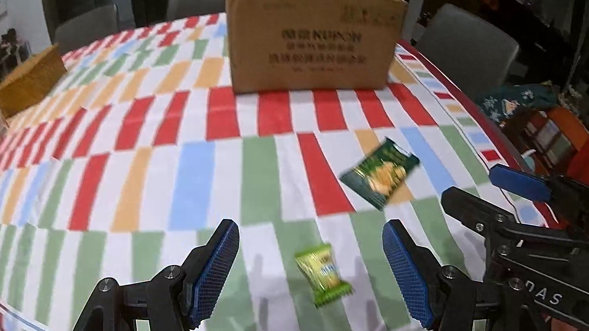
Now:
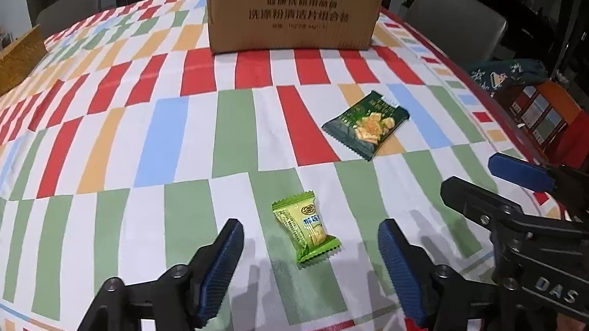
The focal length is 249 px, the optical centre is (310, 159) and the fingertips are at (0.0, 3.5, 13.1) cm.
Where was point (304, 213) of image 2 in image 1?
[322, 262]
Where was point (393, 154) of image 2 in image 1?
[403, 202]
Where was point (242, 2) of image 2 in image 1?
[262, 47]
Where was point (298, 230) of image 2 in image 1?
[316, 276]
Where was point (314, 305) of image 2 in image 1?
out of view
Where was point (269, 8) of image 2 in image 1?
[289, 53]
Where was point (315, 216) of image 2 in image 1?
[331, 264]
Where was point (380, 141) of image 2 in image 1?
[391, 191]
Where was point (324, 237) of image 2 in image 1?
[338, 282]
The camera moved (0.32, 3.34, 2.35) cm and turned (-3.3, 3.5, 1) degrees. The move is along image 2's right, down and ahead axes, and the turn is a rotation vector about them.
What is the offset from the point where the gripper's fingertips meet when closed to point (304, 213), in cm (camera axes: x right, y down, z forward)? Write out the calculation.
In image 1: (322, 262)
Lens distortion: too large to triangulate
Estimated depth ≈ 15.5 cm
Right of the camera = (x − centre x) × depth ÷ focal length = (304 − 310) × 15.5 ÷ 249 = -0.4 cm
Down from the camera = (y − centre y) × depth ÷ focal length = (213 − 159) × 15.5 ÷ 249 = 3.4 cm
From the fingertips = (right, down, depth) − fingertips = (-0.4, 3.4, 15.5) − (0.0, 3.5, 13.1) = (-0.4, -0.1, 2.4) cm
Would closing now pinch that exact spot? no
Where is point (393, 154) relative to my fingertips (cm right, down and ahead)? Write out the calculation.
In image 1: (403, 202)
Lens distortion: too large to triangulate
Estimated depth ≈ 22.0 cm
Right of the camera ≈ 7.7 cm
Down from the camera ≈ -0.4 cm
From the fingertips = (right, down, depth) − fingertips = (7.7, -0.4, 22.0) − (0.0, 3.5, 13.1) = (7.7, -3.9, 8.9) cm
Would closing now pinch that exact spot? no
